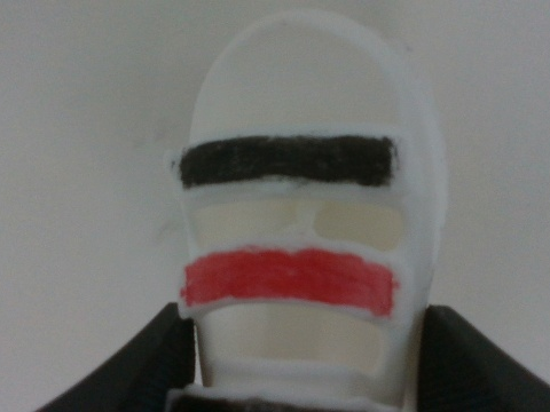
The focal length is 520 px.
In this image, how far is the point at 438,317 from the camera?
0.353ft

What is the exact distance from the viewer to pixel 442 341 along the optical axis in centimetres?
10.2

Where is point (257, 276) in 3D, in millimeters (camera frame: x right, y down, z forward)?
(-4, 14, 106)

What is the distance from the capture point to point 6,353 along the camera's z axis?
0.663ft

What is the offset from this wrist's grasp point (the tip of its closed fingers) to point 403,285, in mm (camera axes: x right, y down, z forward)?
(25, -12, 7)

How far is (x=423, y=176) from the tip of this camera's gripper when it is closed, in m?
0.06

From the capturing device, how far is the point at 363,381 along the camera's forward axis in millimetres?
110

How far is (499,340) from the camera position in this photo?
15.6 centimetres

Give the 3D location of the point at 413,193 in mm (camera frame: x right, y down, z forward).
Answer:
(32, -3, 120)

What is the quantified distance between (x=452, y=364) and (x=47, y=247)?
0.481ft

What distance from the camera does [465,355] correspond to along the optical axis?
0.09m

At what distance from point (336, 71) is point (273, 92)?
0.02 metres

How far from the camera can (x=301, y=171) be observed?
10.9 centimetres

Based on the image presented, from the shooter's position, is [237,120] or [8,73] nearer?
[237,120]

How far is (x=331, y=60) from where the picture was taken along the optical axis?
131 millimetres

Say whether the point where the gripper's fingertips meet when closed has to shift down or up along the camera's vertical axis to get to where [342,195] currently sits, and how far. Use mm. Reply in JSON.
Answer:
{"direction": "up", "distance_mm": 34}

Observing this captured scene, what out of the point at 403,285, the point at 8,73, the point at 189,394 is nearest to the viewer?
the point at 189,394

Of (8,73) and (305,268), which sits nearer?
(305,268)

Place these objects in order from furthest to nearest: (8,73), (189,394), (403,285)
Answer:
1. (8,73)
2. (403,285)
3. (189,394)

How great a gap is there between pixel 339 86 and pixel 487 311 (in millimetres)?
83

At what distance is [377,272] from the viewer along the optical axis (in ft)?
0.36

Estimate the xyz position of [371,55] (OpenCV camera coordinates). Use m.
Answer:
(0.025, -0.039, 0.135)

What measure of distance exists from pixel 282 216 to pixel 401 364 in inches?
1.64

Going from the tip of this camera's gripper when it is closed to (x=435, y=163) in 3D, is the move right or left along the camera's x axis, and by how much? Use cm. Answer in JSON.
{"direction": "right", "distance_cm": 3.9}

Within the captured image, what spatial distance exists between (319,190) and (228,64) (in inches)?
2.00

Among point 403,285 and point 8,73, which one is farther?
point 8,73
